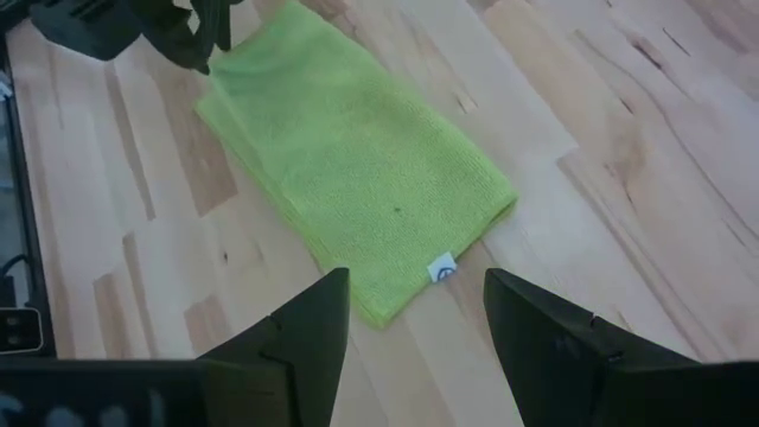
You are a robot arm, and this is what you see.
Prompt: The white tag, relative to the gripper: left side or right side?
Response: Right.

Prompt: How far is the lime green towel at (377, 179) from my fingertips?
Response: 21.8 cm.

